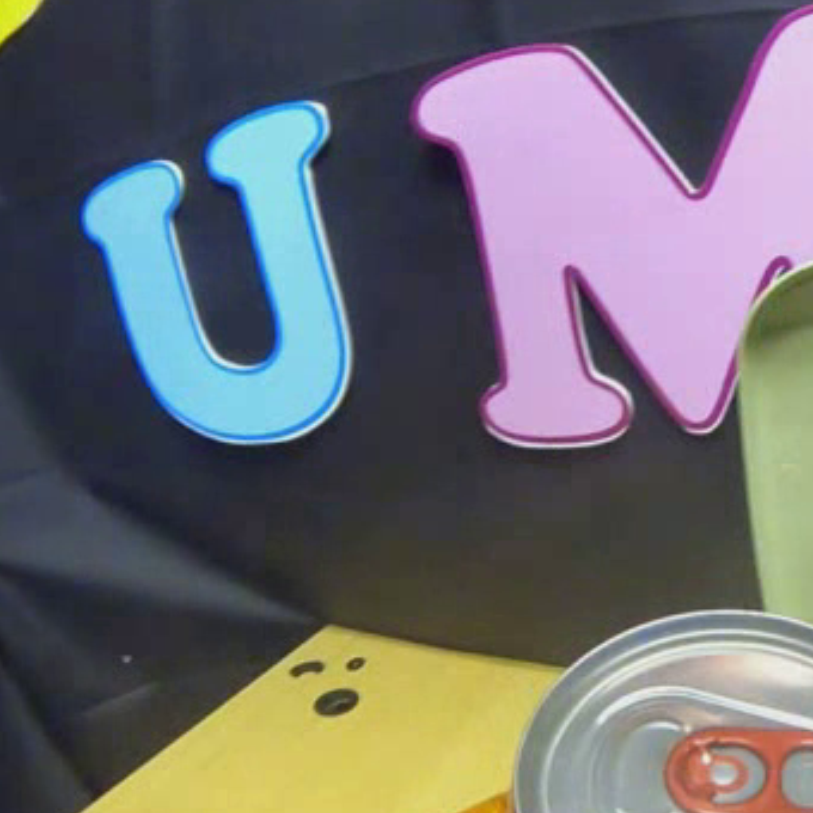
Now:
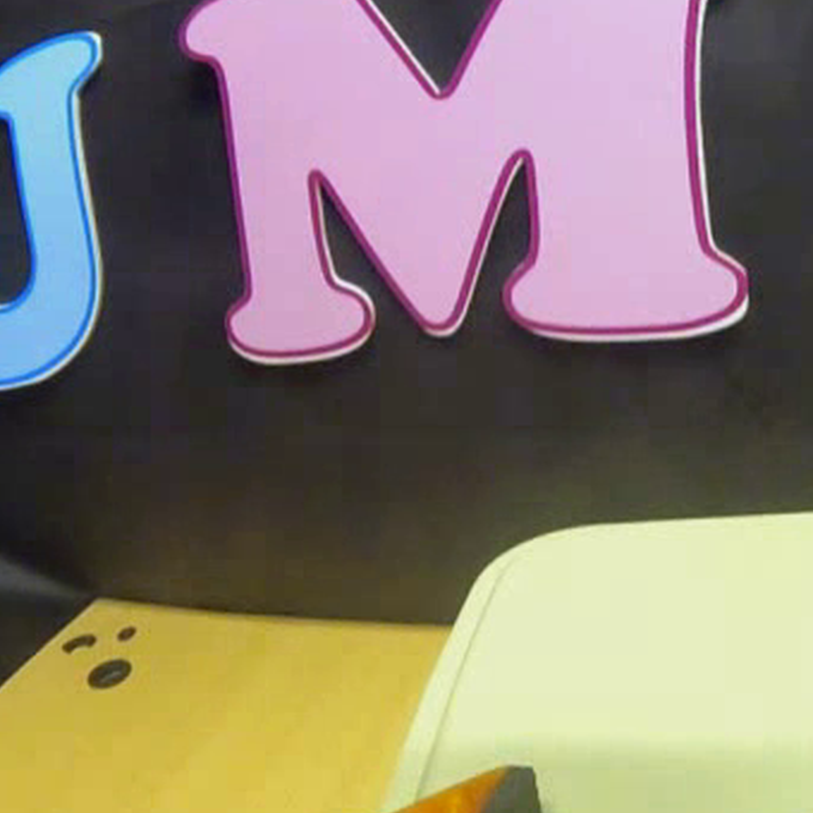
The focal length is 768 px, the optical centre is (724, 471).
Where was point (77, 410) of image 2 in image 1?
[322, 466]
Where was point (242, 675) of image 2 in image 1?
[474, 714]
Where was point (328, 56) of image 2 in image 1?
[574, 146]
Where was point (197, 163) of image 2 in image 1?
[432, 239]
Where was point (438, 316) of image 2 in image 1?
[697, 415]
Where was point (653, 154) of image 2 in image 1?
out of view
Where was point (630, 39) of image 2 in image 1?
out of view
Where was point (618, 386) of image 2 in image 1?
out of view
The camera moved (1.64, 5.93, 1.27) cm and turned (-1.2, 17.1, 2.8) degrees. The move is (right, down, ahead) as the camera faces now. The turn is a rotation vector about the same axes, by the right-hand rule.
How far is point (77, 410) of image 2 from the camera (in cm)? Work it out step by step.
Match in image 1: (322, 466)
Lens distortion: too large to triangulate
Depth: about 46.6 cm
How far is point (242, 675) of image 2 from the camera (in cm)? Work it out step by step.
Match in image 1: (474, 714)
Lens distortion: too large to triangulate
Depth: about 57.3 cm
